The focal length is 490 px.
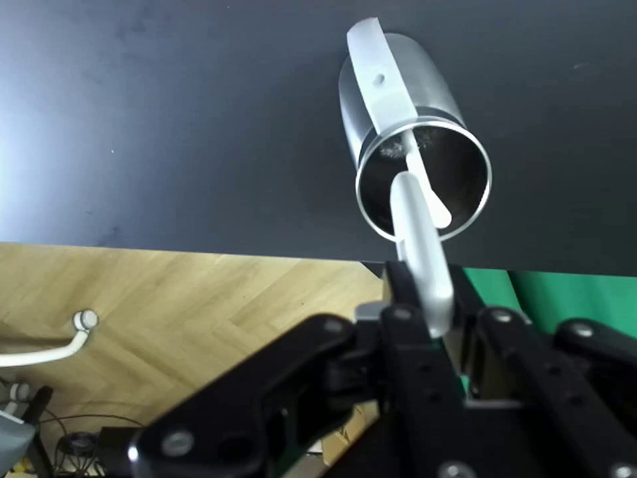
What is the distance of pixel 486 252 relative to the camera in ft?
1.985

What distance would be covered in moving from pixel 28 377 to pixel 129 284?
631mm

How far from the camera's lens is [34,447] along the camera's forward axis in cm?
185.1

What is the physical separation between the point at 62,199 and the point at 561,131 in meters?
0.564

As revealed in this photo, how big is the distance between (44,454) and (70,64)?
1.899 meters

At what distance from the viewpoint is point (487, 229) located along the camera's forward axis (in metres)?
0.586

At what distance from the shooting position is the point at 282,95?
503mm

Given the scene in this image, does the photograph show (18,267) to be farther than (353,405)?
Yes

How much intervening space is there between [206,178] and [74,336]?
131.2 cm

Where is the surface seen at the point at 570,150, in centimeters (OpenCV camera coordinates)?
(28.0, -9.8, 53.0)

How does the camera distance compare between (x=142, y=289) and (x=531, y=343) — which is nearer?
(x=531, y=343)

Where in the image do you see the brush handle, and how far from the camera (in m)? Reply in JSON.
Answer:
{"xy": [419, 233], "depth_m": 0.162}

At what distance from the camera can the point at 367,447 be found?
0.085 meters

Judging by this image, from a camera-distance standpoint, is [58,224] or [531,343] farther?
[58,224]

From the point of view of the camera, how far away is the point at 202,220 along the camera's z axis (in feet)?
1.920

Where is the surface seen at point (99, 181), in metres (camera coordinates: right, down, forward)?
(-0.246, -0.065, 0.560)

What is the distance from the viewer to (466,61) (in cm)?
48.1

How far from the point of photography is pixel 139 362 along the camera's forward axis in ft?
5.868
